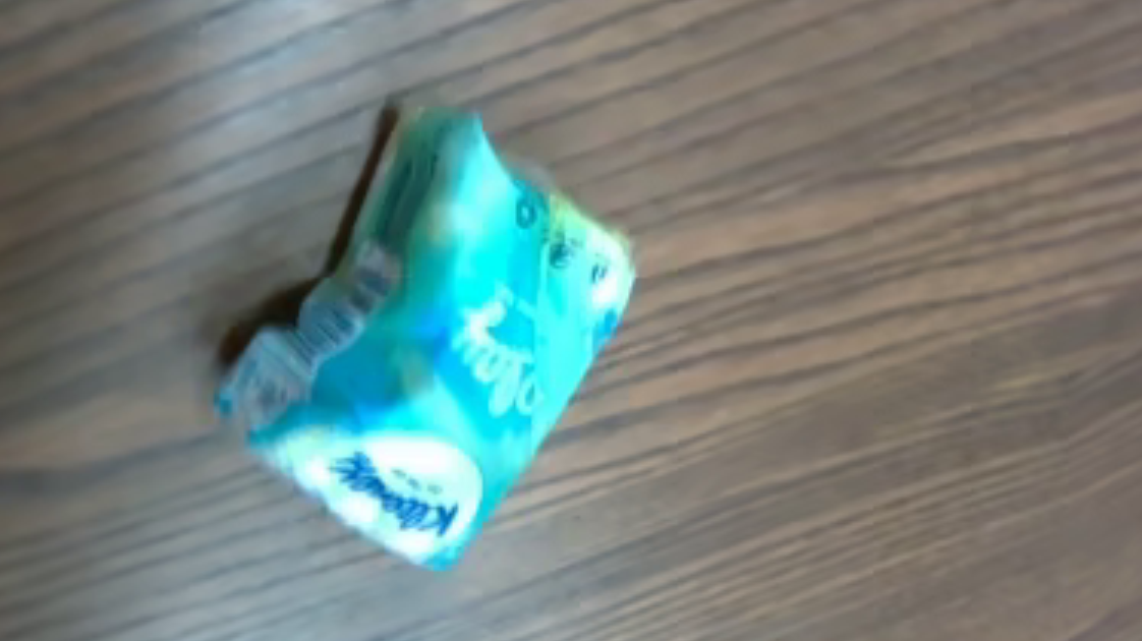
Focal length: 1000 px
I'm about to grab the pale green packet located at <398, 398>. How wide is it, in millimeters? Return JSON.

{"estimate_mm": 48}

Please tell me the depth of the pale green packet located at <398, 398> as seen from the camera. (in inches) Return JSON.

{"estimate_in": 6.4}

